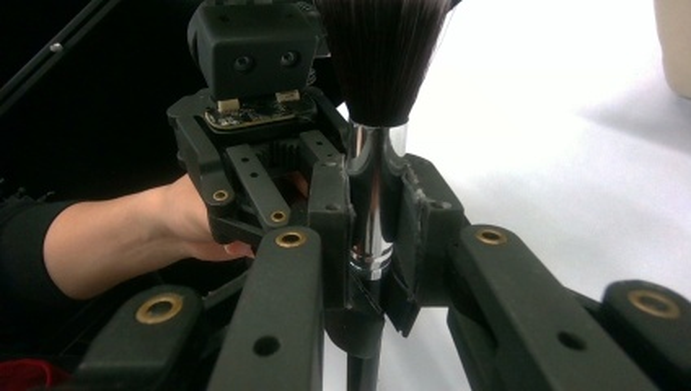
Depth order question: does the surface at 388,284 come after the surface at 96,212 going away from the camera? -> nope
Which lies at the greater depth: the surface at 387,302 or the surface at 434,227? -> the surface at 387,302
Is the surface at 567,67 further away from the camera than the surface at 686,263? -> yep
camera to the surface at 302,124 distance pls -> 15.7 cm
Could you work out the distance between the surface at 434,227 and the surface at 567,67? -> 26.8 cm
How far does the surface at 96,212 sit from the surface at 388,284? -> 25.5 cm
